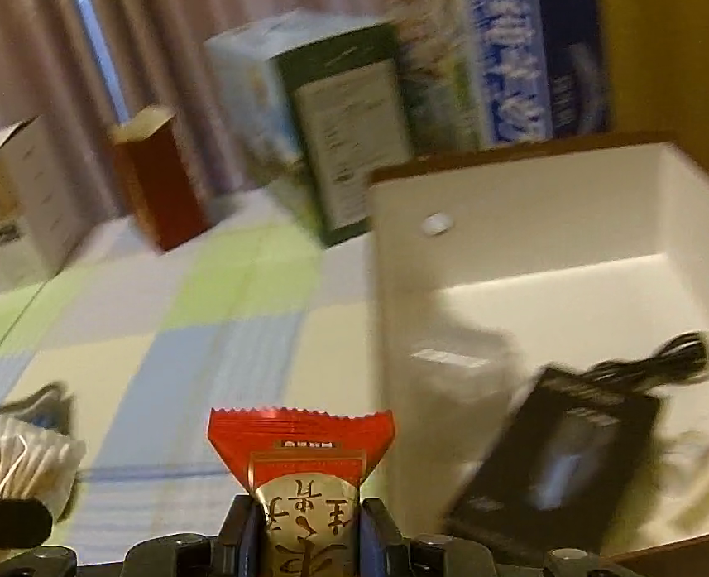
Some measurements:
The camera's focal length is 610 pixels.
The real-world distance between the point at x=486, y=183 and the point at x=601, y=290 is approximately 126mm.
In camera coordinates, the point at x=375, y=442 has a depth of 137mm.
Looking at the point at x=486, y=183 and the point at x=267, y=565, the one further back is the point at x=486, y=183.
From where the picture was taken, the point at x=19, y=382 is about 538mm away.
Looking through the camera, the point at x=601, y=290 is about 473mm away.
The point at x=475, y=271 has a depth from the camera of 506mm.
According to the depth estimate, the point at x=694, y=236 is 424mm from the camera.
